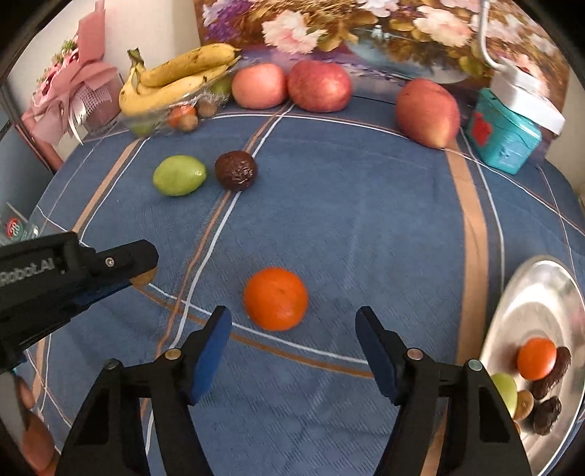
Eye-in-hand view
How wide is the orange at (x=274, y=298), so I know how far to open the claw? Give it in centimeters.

3.6 centimeters.

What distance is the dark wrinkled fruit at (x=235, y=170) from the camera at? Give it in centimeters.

16.6 centimeters.

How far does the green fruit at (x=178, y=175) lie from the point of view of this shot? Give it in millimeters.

168 millimeters.

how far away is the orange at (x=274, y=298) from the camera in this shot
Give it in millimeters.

114 millimeters.

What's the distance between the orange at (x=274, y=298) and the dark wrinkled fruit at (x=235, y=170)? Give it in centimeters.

10.9 centimeters.

